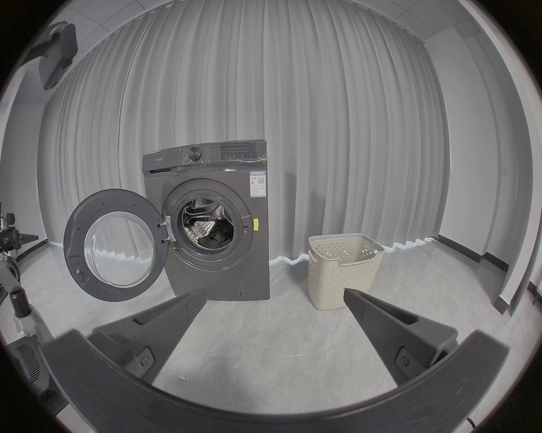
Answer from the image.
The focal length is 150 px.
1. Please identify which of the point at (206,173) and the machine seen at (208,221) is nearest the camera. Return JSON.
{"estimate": "point at (206,173)"}
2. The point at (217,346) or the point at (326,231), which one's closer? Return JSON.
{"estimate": "point at (217,346)"}
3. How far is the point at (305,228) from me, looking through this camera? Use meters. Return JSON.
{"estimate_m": 1.161}
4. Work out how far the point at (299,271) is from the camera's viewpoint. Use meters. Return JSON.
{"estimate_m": 1.053}
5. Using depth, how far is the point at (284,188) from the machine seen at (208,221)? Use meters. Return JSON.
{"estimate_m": 0.578}
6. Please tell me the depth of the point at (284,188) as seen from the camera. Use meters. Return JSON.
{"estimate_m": 1.063}
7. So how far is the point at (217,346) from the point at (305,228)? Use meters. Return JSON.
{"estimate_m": 0.966}
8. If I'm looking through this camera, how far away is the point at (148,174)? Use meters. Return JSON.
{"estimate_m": 0.545}
